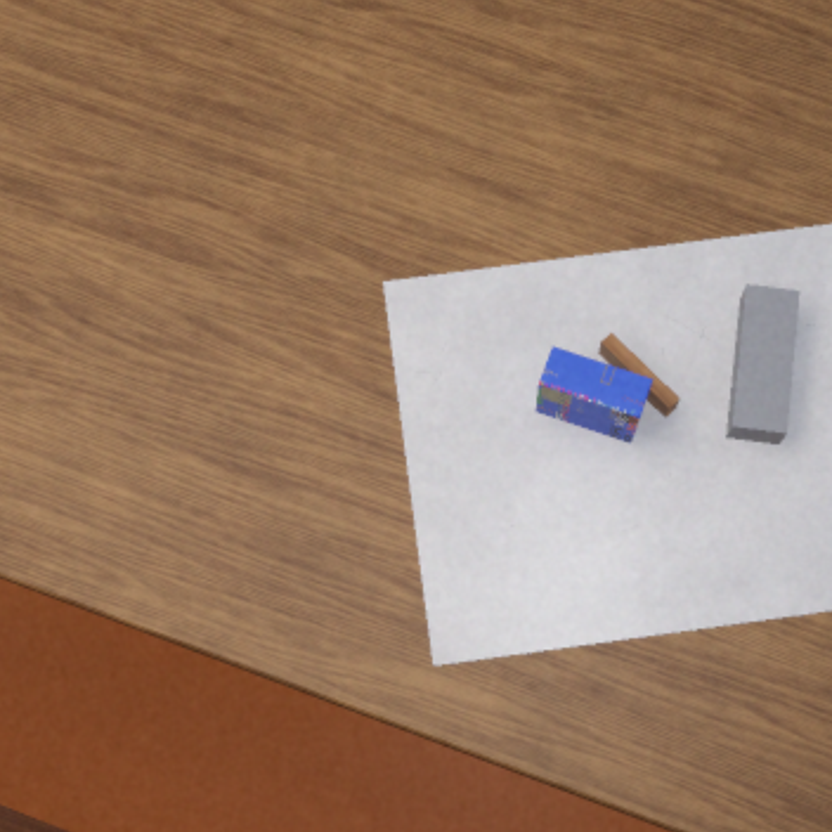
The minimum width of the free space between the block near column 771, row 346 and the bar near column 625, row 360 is 38 mm.
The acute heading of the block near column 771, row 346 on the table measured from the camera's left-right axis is 81°.
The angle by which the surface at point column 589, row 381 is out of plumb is 90°.
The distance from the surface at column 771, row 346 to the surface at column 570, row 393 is 158 mm.
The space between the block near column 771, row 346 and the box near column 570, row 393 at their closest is 62 mm.
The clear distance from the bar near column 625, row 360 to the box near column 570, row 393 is 5 mm.
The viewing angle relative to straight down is 19°.
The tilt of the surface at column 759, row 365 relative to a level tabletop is 0°.
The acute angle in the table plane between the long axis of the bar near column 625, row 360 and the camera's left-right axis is 48°.
